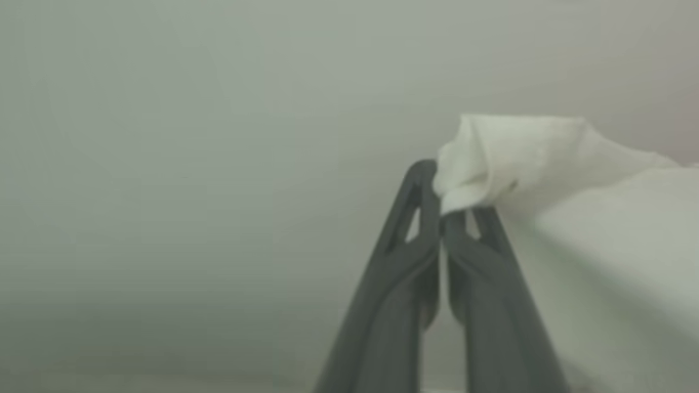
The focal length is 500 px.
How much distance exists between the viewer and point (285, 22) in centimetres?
28.2

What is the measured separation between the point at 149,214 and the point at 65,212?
63 millimetres

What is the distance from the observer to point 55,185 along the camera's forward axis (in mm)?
389

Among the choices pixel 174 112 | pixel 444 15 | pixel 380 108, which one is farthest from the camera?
pixel 174 112

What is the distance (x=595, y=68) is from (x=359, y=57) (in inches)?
5.24

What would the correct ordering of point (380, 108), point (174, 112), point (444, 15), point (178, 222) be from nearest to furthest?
point (444, 15), point (380, 108), point (174, 112), point (178, 222)

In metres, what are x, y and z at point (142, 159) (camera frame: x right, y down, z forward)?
(-0.130, -0.026, 0.358)

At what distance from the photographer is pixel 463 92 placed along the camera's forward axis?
0.917 ft

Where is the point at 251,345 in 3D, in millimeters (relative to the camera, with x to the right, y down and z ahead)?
(-74, 116, 437)

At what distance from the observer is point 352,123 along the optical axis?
307mm

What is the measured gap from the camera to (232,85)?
312 millimetres

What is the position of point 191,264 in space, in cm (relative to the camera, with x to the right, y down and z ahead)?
(-11.1, 4.8, 40.5)

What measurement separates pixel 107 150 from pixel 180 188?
50mm

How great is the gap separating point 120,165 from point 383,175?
0.566 ft

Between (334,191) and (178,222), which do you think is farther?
(178,222)

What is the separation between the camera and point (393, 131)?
304 mm

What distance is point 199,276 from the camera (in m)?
0.410

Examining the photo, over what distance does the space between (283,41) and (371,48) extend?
1.94 inches

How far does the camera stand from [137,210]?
38.5cm

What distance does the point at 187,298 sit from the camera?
1.397 ft

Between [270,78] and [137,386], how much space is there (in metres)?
0.170

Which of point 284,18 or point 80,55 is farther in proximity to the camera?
point 80,55

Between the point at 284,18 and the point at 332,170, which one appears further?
the point at 332,170
